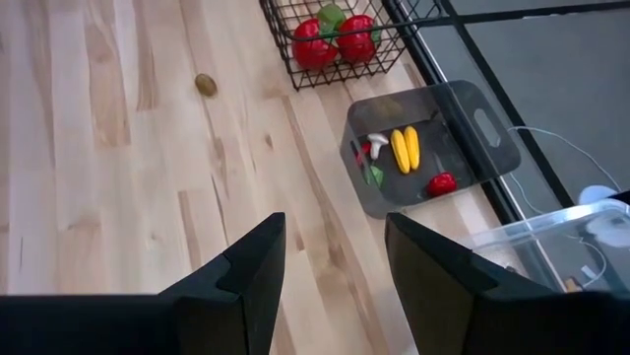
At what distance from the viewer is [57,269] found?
34.0 cm

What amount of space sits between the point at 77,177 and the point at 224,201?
0.177 meters

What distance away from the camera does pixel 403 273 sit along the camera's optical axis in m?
0.091

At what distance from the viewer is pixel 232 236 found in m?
0.383

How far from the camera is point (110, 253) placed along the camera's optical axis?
355mm

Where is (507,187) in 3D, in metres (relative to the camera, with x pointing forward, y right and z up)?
(0.446, 0.270, -0.017)

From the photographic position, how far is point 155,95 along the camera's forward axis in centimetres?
44.2

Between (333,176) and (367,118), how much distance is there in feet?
0.290

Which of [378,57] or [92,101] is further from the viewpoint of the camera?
[378,57]

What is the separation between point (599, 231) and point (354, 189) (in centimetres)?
26.1

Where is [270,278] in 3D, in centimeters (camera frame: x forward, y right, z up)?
(8.1, -1.1, -2.6)

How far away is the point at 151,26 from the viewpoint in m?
0.489

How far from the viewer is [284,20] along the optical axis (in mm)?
532

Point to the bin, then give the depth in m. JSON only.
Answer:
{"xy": [428, 148], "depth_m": 0.471}

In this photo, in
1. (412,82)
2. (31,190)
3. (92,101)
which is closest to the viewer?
(31,190)

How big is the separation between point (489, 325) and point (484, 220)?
0.437 meters

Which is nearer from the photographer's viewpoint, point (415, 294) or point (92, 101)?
point (415, 294)

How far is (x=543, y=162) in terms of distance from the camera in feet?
5.133
